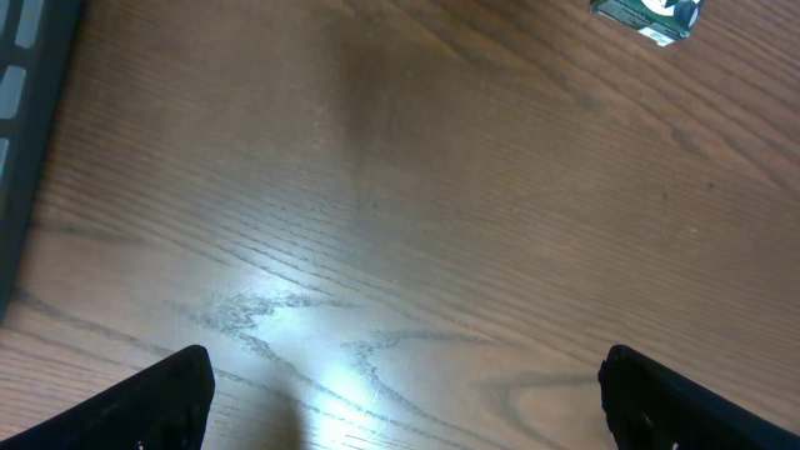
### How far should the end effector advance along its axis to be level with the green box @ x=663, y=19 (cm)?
21.9cm or so.

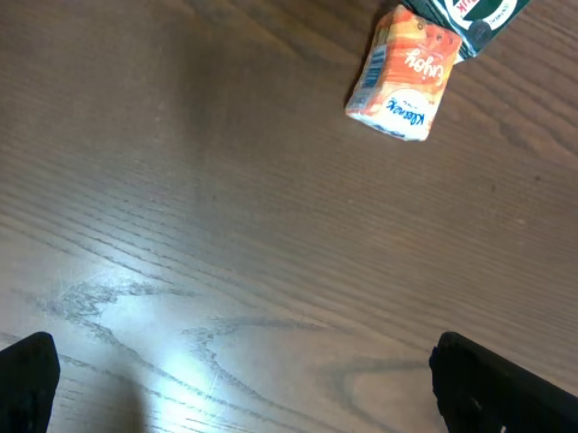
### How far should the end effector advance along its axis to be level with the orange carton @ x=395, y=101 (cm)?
18.8cm or so.

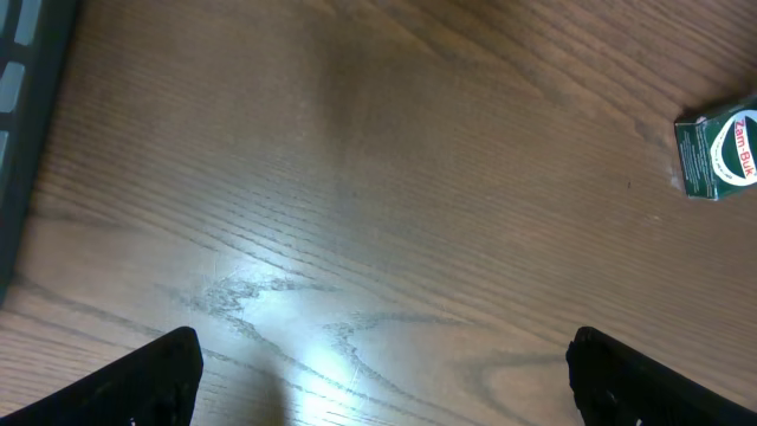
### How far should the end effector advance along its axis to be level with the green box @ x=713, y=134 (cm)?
21.3cm or so.

